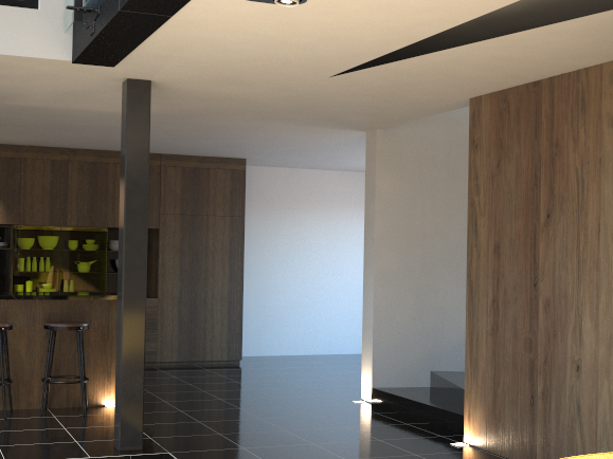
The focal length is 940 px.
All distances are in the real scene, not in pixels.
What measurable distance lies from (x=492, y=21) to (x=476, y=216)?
1.61m

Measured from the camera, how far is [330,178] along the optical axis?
13.7 m

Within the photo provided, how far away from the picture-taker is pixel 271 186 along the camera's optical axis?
1338cm

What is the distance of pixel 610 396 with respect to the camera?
19.2 feet

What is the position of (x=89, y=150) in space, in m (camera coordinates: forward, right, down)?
(11.49, -2.67, -0.97)

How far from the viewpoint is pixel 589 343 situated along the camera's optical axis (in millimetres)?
6043

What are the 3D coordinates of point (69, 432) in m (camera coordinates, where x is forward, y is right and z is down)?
(7.36, -1.88, 1.61)

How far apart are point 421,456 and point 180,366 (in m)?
5.58

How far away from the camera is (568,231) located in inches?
247

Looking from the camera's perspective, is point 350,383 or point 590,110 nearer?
point 590,110

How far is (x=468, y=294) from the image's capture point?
732cm

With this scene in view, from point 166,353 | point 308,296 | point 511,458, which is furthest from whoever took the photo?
point 308,296

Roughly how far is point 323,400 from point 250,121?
2853 millimetres

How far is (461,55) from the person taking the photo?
5.85m

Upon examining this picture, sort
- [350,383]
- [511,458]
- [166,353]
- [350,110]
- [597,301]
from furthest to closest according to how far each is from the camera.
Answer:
[166,353] → [350,383] → [350,110] → [511,458] → [597,301]

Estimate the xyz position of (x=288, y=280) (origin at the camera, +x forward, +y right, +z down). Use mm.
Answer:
(13454, -260, 738)

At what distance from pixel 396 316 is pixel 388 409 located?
95cm

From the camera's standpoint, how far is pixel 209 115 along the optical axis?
28.0ft

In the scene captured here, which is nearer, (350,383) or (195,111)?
(195,111)

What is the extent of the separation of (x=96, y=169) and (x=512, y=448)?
263 inches

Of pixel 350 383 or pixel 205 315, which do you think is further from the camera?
pixel 205 315

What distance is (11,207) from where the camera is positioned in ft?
36.4

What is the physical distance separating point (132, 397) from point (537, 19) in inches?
150
